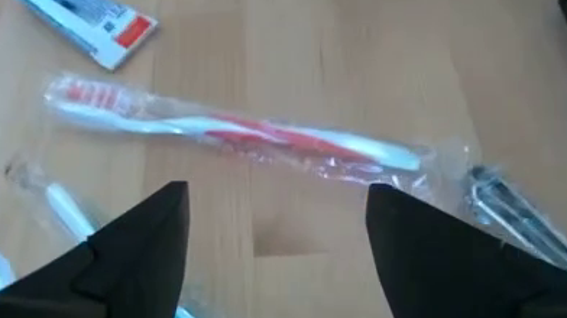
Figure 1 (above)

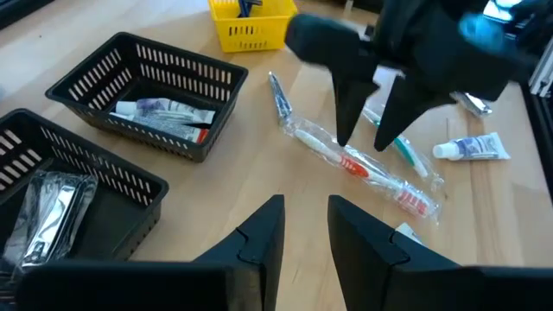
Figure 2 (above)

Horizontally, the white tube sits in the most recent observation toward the right.
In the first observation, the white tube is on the left.
